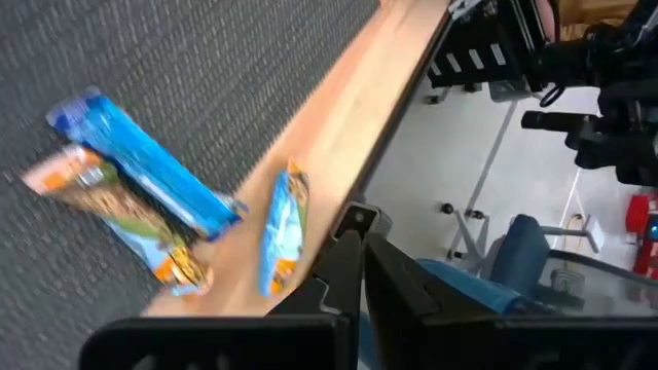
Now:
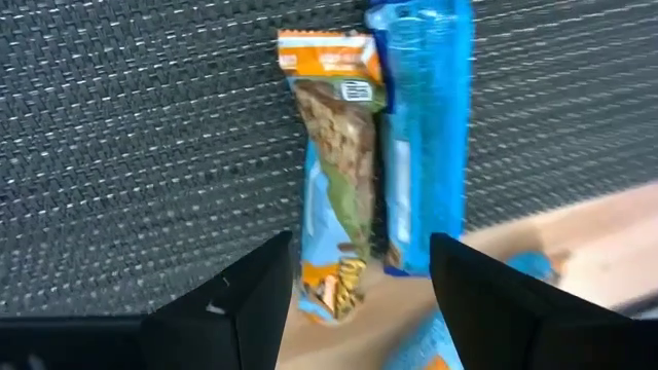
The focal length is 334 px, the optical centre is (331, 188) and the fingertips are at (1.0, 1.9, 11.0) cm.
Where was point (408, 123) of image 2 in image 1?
[135, 168]
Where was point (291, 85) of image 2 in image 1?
[56, 199]
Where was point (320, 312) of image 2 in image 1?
[188, 289]
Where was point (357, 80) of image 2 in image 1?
[88, 171]
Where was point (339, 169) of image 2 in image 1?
[117, 214]
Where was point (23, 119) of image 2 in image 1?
out of view
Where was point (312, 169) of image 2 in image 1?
[111, 225]
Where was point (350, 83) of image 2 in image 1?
[85, 175]
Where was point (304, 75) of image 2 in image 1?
[57, 189]
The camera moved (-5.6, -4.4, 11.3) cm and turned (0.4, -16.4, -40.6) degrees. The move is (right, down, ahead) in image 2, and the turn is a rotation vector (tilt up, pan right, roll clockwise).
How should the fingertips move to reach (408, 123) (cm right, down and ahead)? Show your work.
In image 1: (135, 168)
Lens distortion: small
Without the rotation = (135, 168) rotated by (-0.4, 16.4, 40.6) degrees = (292, 92)
Parallax in x = 292 - 408 = -116 px
Pixels from centre = 292 - 331 = -39 px
Depth = (focal length * move right - pixels from centre * move ahead) / parallax = (334 * (-5.6) - (-39) * 11.3) / (-116) = (-1870.4 - (-440.7)) / (-116) = -1429.7 / (-116) = 12.3 cm
Right of the camera = (x - centre x) * depth / focal length = (408 - 331) * 12.3 / 334 = 2.8 cm
Down from the camera = (y - centre y) * depth / focal length = (123 - 188) * 12.3 / 334 = -2.4 cm
From the fingertips = (right, down, depth) - fingertips = (2.8, -2.4, 12.3) - (1.0, 1.9, 11.0) = (1.8, -4.3, 1.3) cm
Would the fingertips close on that exact spot? no
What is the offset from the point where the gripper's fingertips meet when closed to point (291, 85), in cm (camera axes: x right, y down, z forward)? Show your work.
In image 1: (56, 199)
Lens distortion: too large to triangulate
Depth by eye: about 11.0 cm
Right of the camera = (x - centre x) * depth / focal length = (291 - 331) * 11.0 / 334 = -1.3 cm
Down from the camera = (y - centre y) * depth / focal length = (85 - 188) * 11.0 / 334 = -3.4 cm
From the fingertips = (right, down, depth) - fingertips = (-1.3, -3.4, 11.0) - (1.0, 1.9, 11.0) = (-2.3, -5.3, 0.0) cm
Would the fingertips close on that exact spot? no
